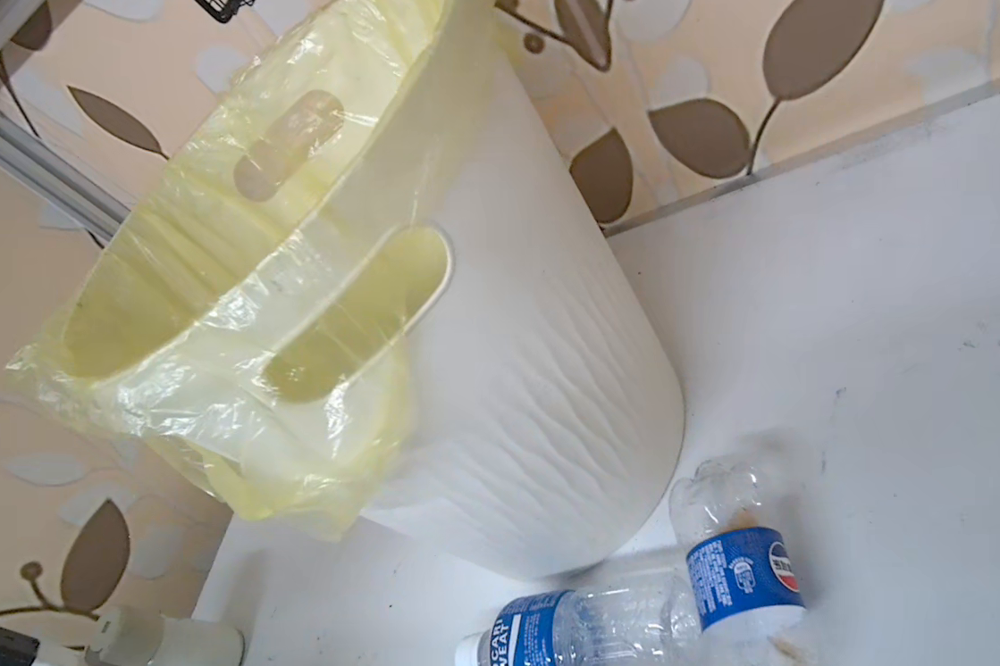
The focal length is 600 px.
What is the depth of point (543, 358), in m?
0.305
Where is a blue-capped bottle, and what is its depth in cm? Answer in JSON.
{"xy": [760, 645], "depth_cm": 30.6}
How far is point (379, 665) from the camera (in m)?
0.499
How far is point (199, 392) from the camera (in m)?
0.223
